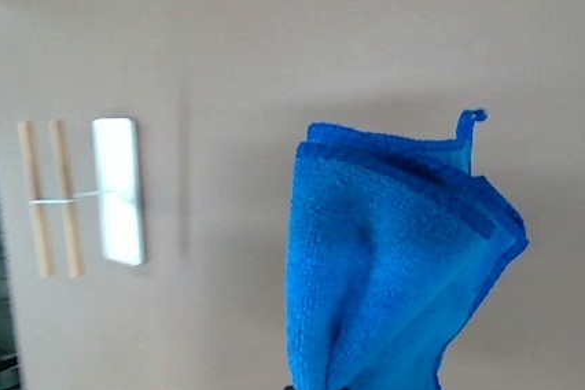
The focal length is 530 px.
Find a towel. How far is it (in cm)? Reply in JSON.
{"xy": [404, 239], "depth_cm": 14.4}
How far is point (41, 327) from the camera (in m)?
1.162
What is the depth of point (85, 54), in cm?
89.7
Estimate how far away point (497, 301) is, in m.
0.502
